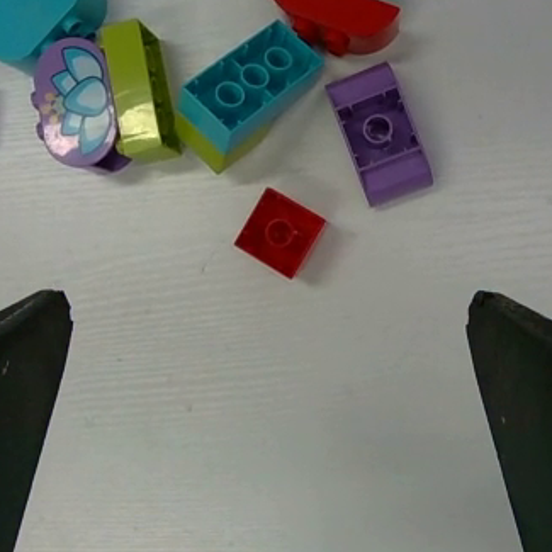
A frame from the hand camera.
How close are the fingertips to the small red plastic brick located at column 279, row 233, distance-wise (cm)? Answer in a sentence. Distance is 16.1 cm.
aim check on the lime green brick located at column 131, row 46, tolerance 5 cm
Yes or no? no
What about the teal-blue brick located at column 264, row 75, within 7.2 cm of the jaw tips? Yes or no? no
how far till the fingertips are even with the lime green brick located at column 131, row 46
I need it in cm. Tell me briefly. 18.2 cm along the approach axis.
